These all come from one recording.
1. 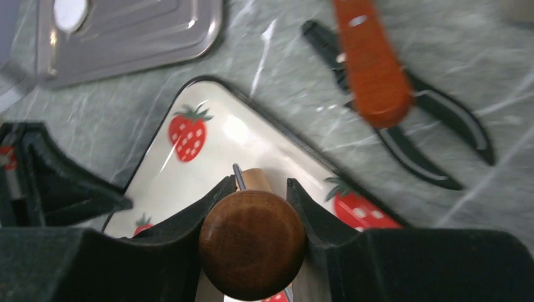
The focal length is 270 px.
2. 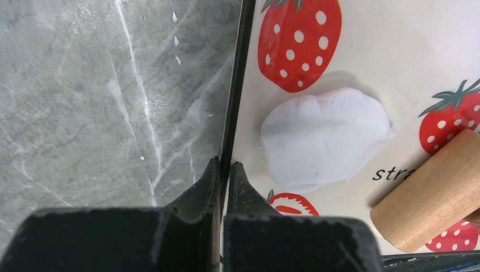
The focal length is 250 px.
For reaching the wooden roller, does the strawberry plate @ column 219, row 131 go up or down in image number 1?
Down.
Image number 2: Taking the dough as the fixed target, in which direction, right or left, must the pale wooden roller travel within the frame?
Left.
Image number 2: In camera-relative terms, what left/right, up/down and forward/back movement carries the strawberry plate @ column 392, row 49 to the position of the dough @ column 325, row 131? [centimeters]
Left: 3.0 centimetres; down: 4.3 centimetres; forward: 1.7 centimetres.
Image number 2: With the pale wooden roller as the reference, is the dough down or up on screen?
Up.
